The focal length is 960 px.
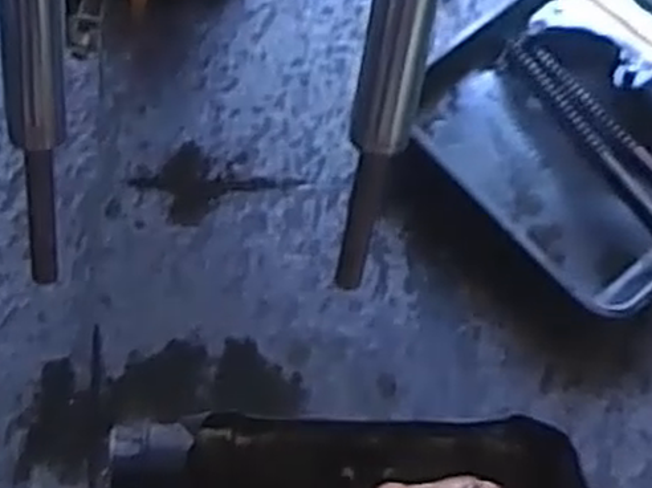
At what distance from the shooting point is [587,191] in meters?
0.909

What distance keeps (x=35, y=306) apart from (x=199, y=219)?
0.160 m

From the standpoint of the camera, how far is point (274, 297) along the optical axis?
2.668 ft

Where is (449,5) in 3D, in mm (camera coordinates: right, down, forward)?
(115, -230, 952)

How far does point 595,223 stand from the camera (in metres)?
0.904

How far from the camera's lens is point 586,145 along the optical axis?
90.5cm

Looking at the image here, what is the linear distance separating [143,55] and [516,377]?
42.9cm

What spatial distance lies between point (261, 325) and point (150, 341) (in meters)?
0.093

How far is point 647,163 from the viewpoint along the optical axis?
2.894 feet

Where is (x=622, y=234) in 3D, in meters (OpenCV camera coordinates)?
(0.253, -0.010, 0.902)

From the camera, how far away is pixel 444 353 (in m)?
0.828

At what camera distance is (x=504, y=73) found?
0.931m

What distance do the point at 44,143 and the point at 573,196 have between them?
2.028 feet

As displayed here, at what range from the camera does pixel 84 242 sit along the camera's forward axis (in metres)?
0.798

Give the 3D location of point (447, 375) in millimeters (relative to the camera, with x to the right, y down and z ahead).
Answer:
(95, 107, 821)

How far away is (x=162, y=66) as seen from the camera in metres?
0.873
